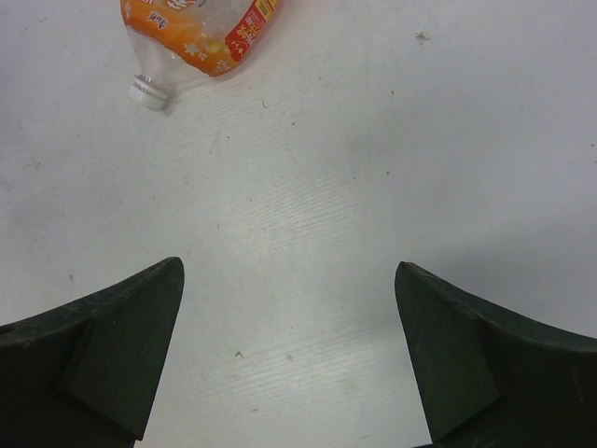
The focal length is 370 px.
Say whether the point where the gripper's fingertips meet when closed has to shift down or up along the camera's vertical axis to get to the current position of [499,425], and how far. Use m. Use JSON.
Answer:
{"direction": "down", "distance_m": 0.024}

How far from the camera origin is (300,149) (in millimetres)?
319

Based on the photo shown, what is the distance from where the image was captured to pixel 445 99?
29.5 centimetres

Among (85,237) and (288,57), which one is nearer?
(288,57)

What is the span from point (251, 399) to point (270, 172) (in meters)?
0.199

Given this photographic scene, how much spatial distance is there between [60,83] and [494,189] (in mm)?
427

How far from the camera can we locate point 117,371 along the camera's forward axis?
0.093 metres

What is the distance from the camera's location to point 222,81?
1.107 feet

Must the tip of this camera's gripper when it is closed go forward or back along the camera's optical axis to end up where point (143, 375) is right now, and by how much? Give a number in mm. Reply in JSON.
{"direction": "back", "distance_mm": 40}

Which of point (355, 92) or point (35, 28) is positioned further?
point (35, 28)

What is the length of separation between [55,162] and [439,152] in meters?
0.371

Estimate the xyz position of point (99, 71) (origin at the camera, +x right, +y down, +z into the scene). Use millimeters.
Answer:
(-199, -153, 366)

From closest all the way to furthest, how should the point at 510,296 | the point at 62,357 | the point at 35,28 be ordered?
the point at 62,357 → the point at 510,296 → the point at 35,28

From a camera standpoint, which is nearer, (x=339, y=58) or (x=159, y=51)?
(x=339, y=58)

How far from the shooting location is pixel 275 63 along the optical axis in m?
0.327

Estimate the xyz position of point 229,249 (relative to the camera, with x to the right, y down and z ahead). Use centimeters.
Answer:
(-6.0, 2.4, 32.9)

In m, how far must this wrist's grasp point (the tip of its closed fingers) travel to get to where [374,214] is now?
0.170

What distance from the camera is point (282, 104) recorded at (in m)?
0.324

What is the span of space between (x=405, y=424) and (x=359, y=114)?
0.838 feet

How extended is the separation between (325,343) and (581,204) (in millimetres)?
224

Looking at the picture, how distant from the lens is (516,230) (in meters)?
0.280

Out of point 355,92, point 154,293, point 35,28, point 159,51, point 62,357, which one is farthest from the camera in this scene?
point 35,28

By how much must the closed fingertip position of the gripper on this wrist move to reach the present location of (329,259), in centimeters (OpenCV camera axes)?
(3.1, 1.2, 16.0)

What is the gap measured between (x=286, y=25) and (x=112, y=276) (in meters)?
0.286

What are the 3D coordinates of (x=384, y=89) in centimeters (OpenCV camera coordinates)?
(7.4, -11.2, 30.6)

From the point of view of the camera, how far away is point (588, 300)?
0.878 feet

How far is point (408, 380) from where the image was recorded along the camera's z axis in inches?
11.50
